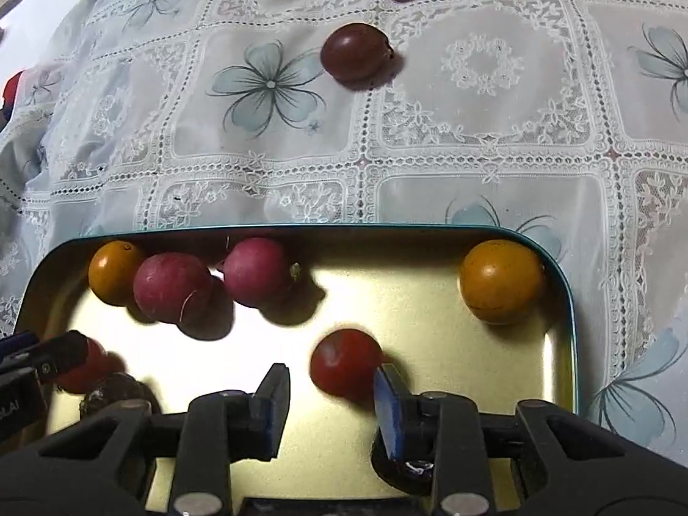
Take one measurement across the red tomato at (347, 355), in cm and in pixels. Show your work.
True size ≈ 2.8 cm
Edge pixels: (336, 395), (355, 329)
Size in pixels = √((355 - 336)² + (395 - 329)²) = 69 px
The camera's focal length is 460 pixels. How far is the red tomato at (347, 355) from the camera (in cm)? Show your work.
Depth = focal length · true size / size in pixels = 460 · 2.8 / 69 = 18.7 cm
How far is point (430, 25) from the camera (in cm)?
25.6
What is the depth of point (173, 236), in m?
0.233
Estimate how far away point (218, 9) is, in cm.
30.6
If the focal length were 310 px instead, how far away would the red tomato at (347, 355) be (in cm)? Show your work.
Depth = focal length · true size / size in pixels = 310 · 2.8 / 69 = 12.6 cm
